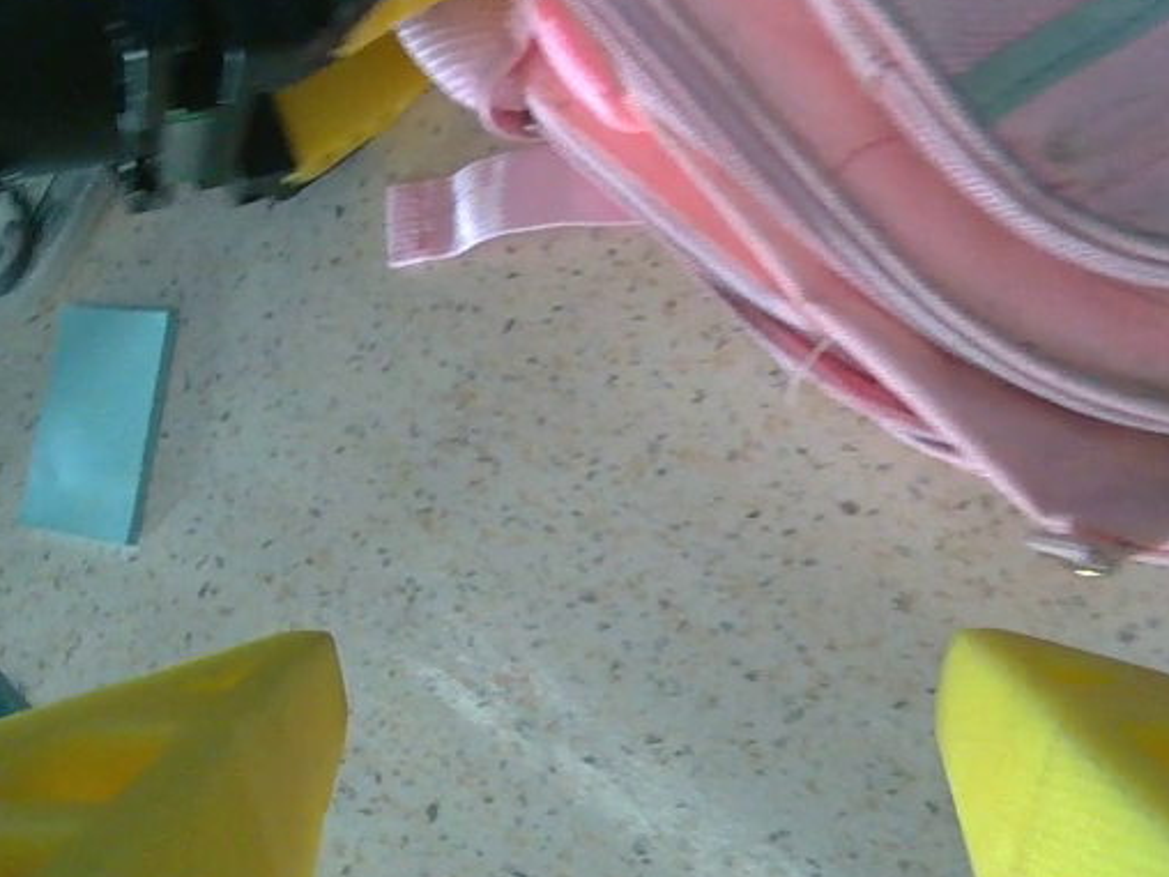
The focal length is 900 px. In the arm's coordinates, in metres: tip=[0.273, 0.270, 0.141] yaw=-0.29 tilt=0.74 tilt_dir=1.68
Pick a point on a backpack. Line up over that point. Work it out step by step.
Backpack: pixel (972, 74)
Where the gripper would land: (822, 599)
Offset right in the picture ≈ 0.039 m
Offset up in the picture ≈ 0.086 m
Picture right, in the arm's axes = (cos(yaw), sin(yaw)) = (cos(-0.29), sin(-0.29)) = (0.958, -0.286)
Picture up, in the arm's axes = (-sin(yaw), cos(yaw)) = (0.286, 0.958)
Move = offset right * picture right + offset up * picture up = 0.039 * (0.958, -0.286) + 0.086 * (0.286, 0.958) = (0.062, 0.071) m
New position = tip + move = (0.273, 0.270) + (0.062, 0.071) = (0.335, 0.341) m
Length of the move = sqrt(0.062^2 + 0.071^2) = 0.094 m
Lined up to begin with (within 0.02 m)? 0.094 >= 0.02, so no
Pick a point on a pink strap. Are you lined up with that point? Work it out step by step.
Pink strap: pixel (525, 189)
Where the gripper would land: (822, 599)
Offset right in the picture ≈ -0.077 m
Offset up in the picture ≈ 0.110 m
Picture right, in the arm's axes = (cos(yaw), sin(yaw)) = (cos(-0.29), sin(-0.29)) = (0.958, -0.286)
Picture up, in the arm's axes = (-sin(yaw), cos(yaw)) = (0.286, 0.958)
Move = offset right * picture right + offset up * picture up = -0.077 * (0.958, -0.286) + 0.110 * (0.286, 0.958) = (-0.042, 0.127) m
New position = tip + move = (0.273, 0.270) + (-0.042, 0.127) = (0.231, 0.397) m
Length of the move = sqrt((-0.042)^2 + 0.127^2) = 0.134 m
Lined up (within 0.02 m)? 0.134 >= 0.02, so no
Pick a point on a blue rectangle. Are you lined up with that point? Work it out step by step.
Blue rectangle: pixel (107, 380)
Where the gripper would land: (822, 599)
Offset right in the picture ≈ -0.233 m
Offset up in the picture ≈ 0.066 m
Picture right, in the arm's axes = (cos(yaw), sin(yaw)) = (cos(-0.29), sin(-0.29)) = (0.958, -0.286)
Picture up, in the arm's axes = (-sin(yaw), cos(yaw)) = (0.286, 0.958)
Move = offset right * picture right + offset up * picture up = -0.233 * (0.958, -0.286) + 0.066 * (0.286, 0.958) = (-0.204, 0.130) m
New position = tip + move = (0.273, 0.270) + (-0.204, 0.130) = (0.069, 0.400) m
Length of the move = sqrt((-0.204)^2 + 0.130^2) = 0.242 m
Lined up (within 0.02 m)? 0.242 >= 0.02, so no
